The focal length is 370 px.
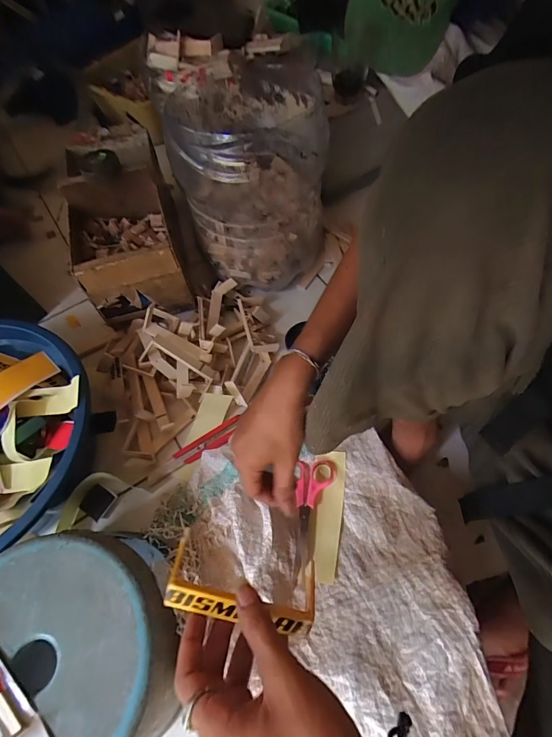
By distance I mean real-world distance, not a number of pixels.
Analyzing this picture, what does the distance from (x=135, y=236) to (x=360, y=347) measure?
0.532 m

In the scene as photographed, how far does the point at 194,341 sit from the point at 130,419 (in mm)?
164

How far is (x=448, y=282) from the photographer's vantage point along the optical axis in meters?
0.201

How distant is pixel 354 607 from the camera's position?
39.4 centimetres

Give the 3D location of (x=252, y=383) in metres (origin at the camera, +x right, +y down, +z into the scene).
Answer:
(-0.039, 0.025, 0.626)

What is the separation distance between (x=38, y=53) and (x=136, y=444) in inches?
36.81

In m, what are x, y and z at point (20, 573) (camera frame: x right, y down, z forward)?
(-0.261, 0.210, 0.381)

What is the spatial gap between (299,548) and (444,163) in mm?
419

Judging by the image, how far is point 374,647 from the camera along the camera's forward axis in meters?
0.366

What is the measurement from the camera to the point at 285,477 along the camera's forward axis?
389 millimetres

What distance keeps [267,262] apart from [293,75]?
0.304 metres

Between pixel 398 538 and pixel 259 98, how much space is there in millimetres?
698

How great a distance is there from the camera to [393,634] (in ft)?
1.226

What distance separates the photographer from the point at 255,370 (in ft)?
2.181

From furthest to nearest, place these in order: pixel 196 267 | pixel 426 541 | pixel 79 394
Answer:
pixel 196 267 → pixel 79 394 → pixel 426 541

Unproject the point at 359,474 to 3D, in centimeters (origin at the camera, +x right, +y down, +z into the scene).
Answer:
(10.9, 13.9, 48.7)

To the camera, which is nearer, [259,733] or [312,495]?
[259,733]

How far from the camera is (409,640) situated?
0.366 meters

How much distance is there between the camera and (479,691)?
339mm

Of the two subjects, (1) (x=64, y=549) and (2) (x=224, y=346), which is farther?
(2) (x=224, y=346)

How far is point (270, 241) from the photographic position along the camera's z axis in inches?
24.19

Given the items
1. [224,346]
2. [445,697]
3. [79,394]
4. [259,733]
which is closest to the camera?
[259,733]

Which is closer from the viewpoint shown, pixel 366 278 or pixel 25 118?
pixel 366 278
